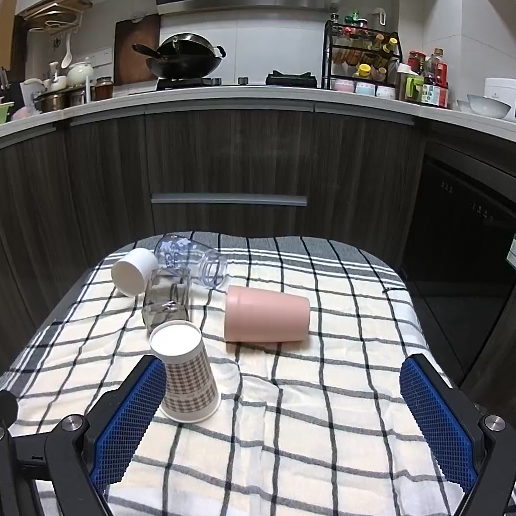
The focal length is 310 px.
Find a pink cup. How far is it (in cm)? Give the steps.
Pixel: (257, 316)
Edge pixels: (225, 313), (309, 318)
Apparent size = √((309 − 225)² + (318 − 313)²) = 84 px
True size ≈ 10.4 cm
Depth = focal length × true size / apparent size = 310 × 10.4 / 84 = 38.4 cm
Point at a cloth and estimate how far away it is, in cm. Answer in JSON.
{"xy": [313, 472], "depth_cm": 25.0}
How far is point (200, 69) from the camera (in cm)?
105.7
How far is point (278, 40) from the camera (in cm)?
122.1
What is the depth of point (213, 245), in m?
0.635
